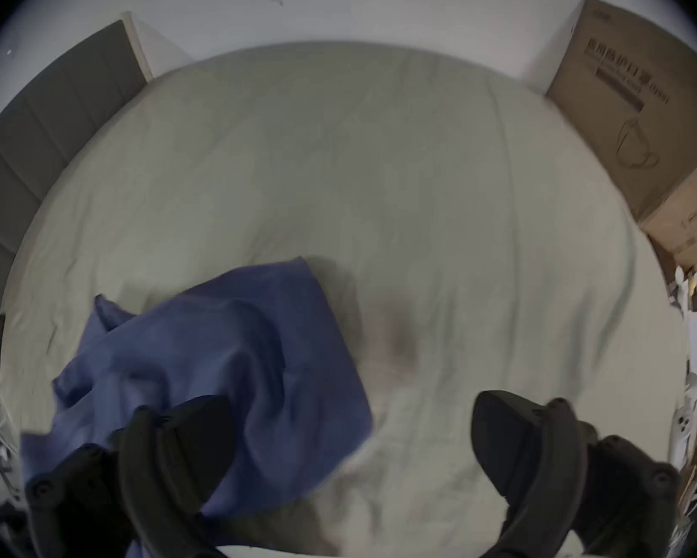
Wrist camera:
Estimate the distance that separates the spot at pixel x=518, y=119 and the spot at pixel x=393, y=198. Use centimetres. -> 36.3 centimetres.
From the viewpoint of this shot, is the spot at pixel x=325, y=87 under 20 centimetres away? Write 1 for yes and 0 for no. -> 0
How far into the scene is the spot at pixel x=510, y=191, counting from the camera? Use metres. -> 0.212 metres.
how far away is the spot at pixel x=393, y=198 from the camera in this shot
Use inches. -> 7.7 inches.
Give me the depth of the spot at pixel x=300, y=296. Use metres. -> 0.136 metres.
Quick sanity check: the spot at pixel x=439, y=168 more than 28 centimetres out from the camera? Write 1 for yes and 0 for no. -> 0
